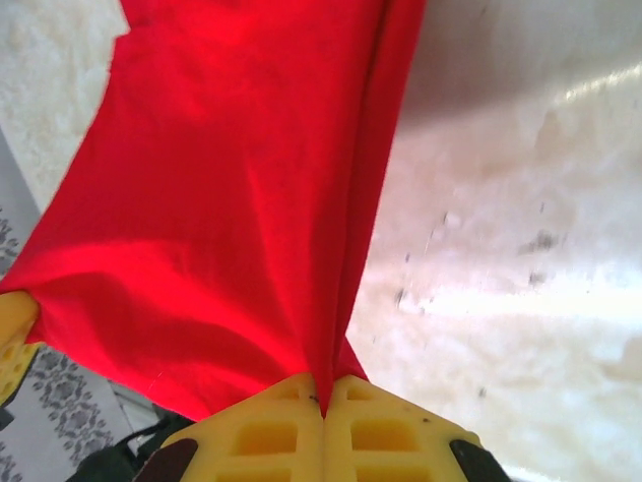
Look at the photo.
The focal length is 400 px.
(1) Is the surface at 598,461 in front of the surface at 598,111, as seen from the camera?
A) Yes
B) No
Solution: B
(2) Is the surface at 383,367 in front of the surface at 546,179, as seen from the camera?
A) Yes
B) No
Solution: B
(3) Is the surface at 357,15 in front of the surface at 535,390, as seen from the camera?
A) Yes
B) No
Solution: A
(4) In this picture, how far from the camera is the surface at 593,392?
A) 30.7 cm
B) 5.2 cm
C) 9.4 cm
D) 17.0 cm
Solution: D
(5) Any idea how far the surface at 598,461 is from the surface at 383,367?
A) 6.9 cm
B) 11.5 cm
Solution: B
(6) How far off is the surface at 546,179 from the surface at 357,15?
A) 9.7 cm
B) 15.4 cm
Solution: A
